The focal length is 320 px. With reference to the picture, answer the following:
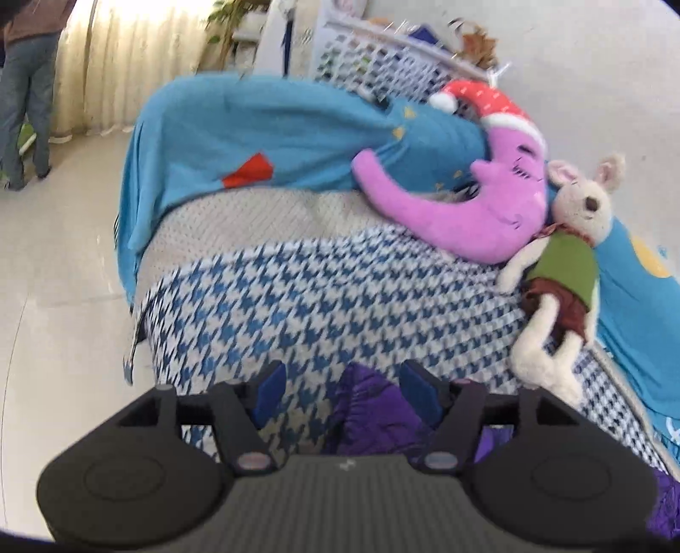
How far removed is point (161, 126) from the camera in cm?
24.3

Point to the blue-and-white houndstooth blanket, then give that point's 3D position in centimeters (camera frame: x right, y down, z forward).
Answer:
(323, 298), at (-2.1, 0.4, 28.2)

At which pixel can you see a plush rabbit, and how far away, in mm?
(561, 272), 339 mm

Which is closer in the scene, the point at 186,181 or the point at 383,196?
the point at 186,181

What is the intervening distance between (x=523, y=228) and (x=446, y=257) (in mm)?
127

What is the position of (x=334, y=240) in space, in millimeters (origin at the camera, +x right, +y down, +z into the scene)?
(-15, -61, 361)

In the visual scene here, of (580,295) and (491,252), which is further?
(491,252)

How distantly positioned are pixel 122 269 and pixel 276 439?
1.083 ft

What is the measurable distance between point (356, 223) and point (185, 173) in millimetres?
209

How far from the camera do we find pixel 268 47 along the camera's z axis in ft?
2.857

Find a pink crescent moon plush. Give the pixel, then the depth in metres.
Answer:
(476, 213), 0.394 metres

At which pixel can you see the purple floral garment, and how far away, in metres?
(374, 417), 0.212 metres

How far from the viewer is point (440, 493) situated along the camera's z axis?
5.1cm

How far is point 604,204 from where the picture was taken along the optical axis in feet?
1.086

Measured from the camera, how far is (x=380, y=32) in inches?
14.22

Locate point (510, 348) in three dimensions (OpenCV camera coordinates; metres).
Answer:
(0.189, 0.063, 0.329)

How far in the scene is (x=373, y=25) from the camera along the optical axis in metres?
0.350

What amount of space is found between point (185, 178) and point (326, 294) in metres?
0.195

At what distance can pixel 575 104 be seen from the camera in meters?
0.439

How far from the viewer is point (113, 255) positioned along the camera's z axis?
746mm

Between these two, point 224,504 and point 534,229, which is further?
point 534,229
